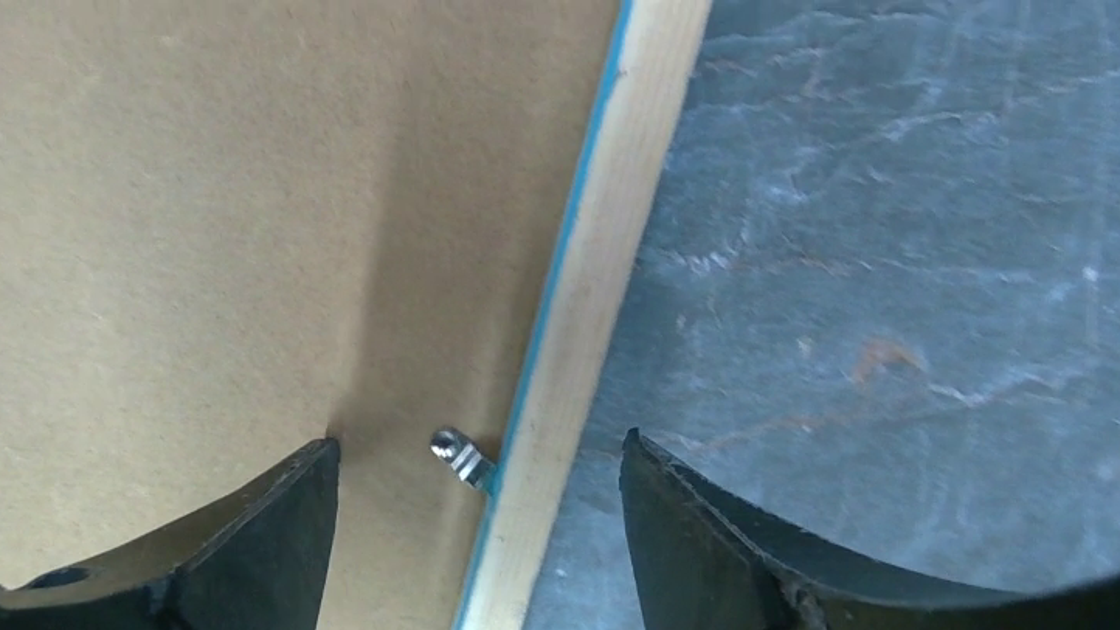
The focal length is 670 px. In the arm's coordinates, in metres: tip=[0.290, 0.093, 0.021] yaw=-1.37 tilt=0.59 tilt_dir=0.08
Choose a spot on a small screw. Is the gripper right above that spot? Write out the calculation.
Small screw: pixel (453, 449)
Where the gripper would land: (473, 424)
Error right in the image ≈ -0.005 m
Error up in the image ≈ -0.005 m
Image right, in the arm's axes = (cos(yaw), sin(yaw)) = (cos(-1.37), sin(-1.37)) = (0.199, -0.980)
Image up, in the arm's axes = (-sin(yaw), cos(yaw)) = (0.980, 0.199)
Move = error right × image right + error up × image up = -0.005 × (0.199, -0.980) + (-0.005) × (0.980, 0.199) = (-0.006, 0.004) m
Goal = tip + move = (0.290, 0.093) + (-0.006, 0.004) = (0.284, 0.097) m
Length of the move = √((-0.006)² + 0.004²) = 0.007 m
Lined up (within 0.02 m)? 0.007 < 0.02, so yes
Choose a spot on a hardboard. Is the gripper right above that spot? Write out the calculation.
Hardboard: pixel (199, 208)
Where the gripper would land: (473, 424)
Error right in the image ≈ -0.059 m
Error up in the image ≈ 0.052 m
Image right, in the arm's axes = (cos(yaw), sin(yaw)) = (cos(-1.37), sin(-1.37)) = (0.199, -0.980)
Image up, in the arm's axes = (-sin(yaw), cos(yaw)) = (0.980, 0.199)
Move = error right × image right + error up × image up = -0.059 × (0.199, -0.980) + 0.052 × (0.980, 0.199) = (0.039, 0.068) m
Goal = tip + move = (0.290, 0.093) + (0.039, 0.068) = (0.329, 0.161) m
Length of the move = √(0.039² + 0.068²) = 0.078 m
Lined up (within 0.02 m)? 0.078 ≥ 0.02, so no
